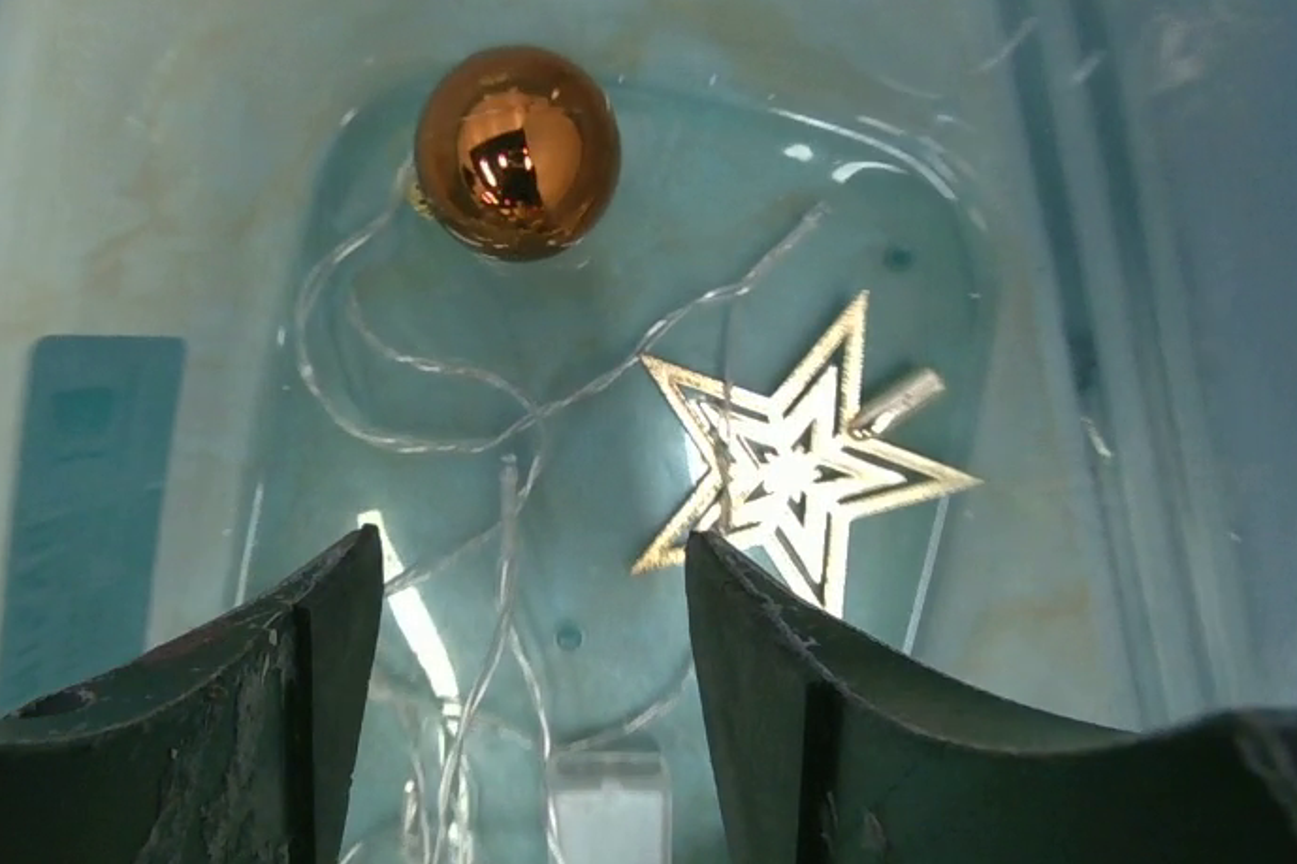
[INFO] width (the shiny copper bauble) (mm): 46
[INFO] Euclidean distance the gold star at pixel column 800, row 477 to the shiny copper bauble at pixel column 516, row 134 (mm): 116
[INFO] lens-to-shiny copper bauble distance (mm): 177
